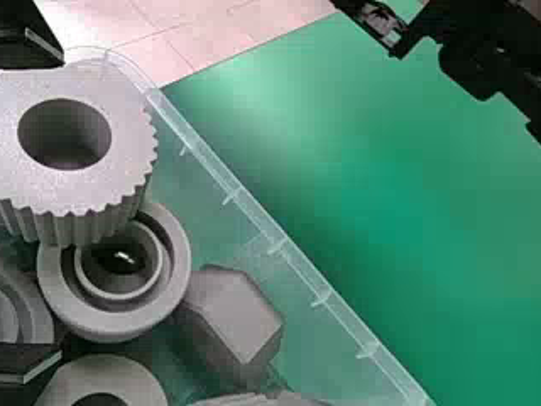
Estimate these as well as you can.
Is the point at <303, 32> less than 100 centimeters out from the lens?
yes
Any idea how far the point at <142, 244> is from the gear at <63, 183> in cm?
8.5
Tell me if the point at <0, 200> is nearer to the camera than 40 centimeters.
yes
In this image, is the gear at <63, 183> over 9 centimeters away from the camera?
yes
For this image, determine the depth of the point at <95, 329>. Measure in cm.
20.9
